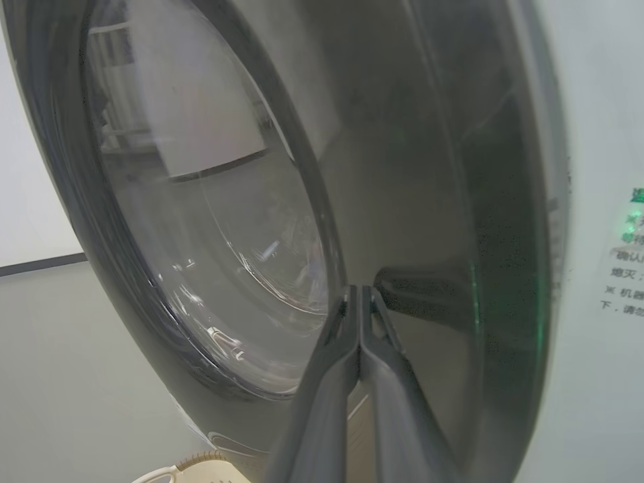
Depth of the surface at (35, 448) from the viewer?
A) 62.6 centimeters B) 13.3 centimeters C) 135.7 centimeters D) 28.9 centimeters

A

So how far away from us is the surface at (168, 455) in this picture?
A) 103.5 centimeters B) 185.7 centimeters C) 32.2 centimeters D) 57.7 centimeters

D

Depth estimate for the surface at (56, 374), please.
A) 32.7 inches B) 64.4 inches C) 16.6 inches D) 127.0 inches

A

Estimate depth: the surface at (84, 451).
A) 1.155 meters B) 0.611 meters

B

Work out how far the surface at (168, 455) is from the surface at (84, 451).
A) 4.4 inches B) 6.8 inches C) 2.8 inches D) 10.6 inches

B

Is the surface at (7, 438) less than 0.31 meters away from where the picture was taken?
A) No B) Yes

A

